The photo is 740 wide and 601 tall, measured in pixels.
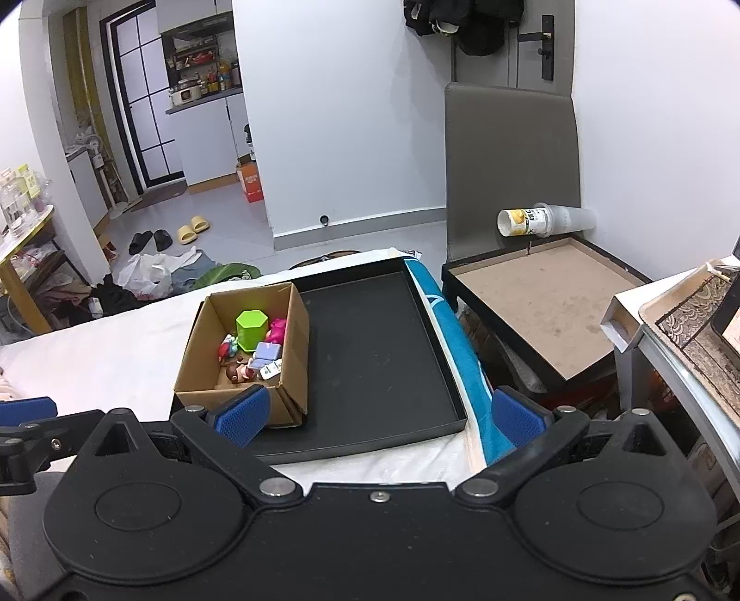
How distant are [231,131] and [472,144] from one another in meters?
2.31

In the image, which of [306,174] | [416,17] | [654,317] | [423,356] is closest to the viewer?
[654,317]

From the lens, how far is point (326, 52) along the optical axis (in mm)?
1146

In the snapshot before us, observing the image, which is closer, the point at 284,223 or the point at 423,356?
the point at 423,356

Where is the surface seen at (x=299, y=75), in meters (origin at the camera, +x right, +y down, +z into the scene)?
(-0.345, -0.986, 1.192)

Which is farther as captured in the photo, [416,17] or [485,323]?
[416,17]

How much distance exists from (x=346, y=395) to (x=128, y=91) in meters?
3.65

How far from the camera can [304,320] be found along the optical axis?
53.3 centimetres

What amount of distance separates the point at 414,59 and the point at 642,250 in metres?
1.22

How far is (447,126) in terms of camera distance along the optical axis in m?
0.68

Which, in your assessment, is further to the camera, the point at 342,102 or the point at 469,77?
the point at 342,102

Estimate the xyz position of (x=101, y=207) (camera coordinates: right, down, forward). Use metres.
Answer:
(-2.546, -0.917, 2.283)

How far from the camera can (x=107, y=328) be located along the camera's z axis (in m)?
0.63

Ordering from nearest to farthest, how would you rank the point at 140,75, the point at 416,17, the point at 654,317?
1. the point at 654,317
2. the point at 416,17
3. the point at 140,75

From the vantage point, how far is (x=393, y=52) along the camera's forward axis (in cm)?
119.6

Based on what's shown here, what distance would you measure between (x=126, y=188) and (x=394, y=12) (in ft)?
9.93

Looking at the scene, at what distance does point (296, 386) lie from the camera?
428 mm

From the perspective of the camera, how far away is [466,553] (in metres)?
0.04

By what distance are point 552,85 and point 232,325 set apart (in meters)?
1.02

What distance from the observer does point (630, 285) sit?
64.1 centimetres

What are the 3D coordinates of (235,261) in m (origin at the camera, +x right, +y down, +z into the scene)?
(-0.743, -0.237, 1.647)

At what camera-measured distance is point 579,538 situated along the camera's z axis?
4.0cm

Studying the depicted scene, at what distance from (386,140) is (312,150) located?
344 millimetres
